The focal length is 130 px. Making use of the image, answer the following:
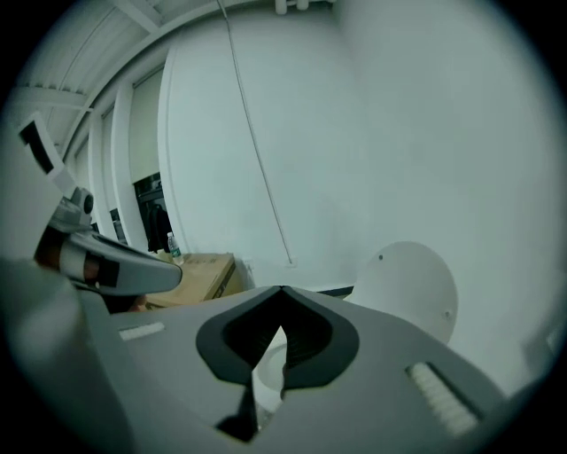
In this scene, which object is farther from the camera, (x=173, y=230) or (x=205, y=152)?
(x=173, y=230)

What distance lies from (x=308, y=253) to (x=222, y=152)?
91.7 cm

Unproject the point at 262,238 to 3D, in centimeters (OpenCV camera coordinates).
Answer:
(-15.4, 10.8, 94.5)

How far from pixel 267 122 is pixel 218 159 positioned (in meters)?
0.39

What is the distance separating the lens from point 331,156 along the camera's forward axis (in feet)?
2.49

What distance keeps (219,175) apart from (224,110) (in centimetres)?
44.0

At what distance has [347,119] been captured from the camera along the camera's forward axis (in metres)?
0.68

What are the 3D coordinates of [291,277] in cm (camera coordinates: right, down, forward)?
(5.6, 43.2, 104.3)

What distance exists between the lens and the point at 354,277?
41.02 inches

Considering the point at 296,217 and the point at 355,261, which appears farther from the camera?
the point at 355,261

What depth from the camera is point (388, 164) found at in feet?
2.11

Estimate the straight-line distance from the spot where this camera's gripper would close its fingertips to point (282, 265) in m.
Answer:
0.94

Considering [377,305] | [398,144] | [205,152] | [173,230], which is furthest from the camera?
[173,230]

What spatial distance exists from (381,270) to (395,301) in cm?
10.7

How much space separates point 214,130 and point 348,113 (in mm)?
873

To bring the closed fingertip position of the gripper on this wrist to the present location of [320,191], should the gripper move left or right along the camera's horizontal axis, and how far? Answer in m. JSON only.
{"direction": "right", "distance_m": 0.239}

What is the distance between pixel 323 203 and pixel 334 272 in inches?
22.82

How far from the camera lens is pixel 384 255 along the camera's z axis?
0.36 metres

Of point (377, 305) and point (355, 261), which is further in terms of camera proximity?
point (355, 261)

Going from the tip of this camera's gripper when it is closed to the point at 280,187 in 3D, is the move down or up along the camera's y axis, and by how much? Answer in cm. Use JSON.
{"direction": "up", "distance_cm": 28.3}

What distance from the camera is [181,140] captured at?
0.73m

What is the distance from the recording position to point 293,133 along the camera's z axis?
2.370 ft

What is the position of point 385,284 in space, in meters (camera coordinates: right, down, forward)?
(0.309, 0.183, 0.330)

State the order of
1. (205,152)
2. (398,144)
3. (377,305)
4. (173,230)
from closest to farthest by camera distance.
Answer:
(377,305)
(398,144)
(205,152)
(173,230)

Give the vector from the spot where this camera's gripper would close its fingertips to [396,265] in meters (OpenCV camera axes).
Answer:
(0.325, 0.065, 0.199)

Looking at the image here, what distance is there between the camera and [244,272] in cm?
104.2

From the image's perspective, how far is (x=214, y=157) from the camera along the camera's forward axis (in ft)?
2.55
